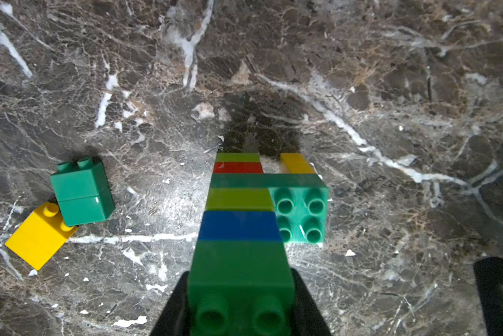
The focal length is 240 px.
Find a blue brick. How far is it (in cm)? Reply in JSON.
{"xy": [224, 226], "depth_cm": 9.4}
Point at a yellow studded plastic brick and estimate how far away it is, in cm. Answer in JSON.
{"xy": [42, 233], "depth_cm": 18.4}
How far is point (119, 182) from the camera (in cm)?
19.1
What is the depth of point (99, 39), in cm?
16.6
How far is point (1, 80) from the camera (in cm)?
17.3
